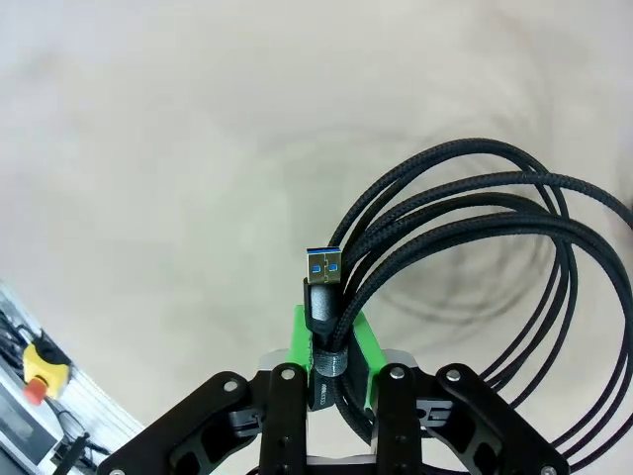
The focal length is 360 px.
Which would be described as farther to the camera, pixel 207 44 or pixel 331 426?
pixel 331 426

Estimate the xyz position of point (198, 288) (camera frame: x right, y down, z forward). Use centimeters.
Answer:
(-7.8, 2.8, 22.4)

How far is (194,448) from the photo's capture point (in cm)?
8.2

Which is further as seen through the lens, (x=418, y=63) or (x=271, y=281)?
(x=271, y=281)

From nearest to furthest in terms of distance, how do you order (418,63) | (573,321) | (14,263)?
(418,63) < (573,321) < (14,263)

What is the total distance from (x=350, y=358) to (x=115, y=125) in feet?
0.635

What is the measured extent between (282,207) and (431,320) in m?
0.113

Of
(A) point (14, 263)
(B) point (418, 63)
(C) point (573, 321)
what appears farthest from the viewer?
(A) point (14, 263)

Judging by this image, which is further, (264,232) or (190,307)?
(190,307)

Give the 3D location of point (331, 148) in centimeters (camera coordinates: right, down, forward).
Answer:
(0.7, -5.1, 18.6)

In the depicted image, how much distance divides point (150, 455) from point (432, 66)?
0.199 m

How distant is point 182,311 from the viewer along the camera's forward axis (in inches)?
9.14

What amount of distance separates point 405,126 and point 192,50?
125mm

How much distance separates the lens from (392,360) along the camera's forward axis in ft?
0.367

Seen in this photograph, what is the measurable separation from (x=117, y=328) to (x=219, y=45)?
216 millimetres

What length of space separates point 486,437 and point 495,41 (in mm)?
184

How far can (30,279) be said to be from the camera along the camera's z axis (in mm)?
247

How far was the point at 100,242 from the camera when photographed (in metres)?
0.223

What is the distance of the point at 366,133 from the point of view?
181 mm

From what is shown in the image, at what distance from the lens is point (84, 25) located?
17.1 cm

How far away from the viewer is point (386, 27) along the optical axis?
0.160 m

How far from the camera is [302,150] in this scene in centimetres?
18.8

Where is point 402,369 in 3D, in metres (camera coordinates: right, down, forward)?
(0.026, 0.038, 0.105)
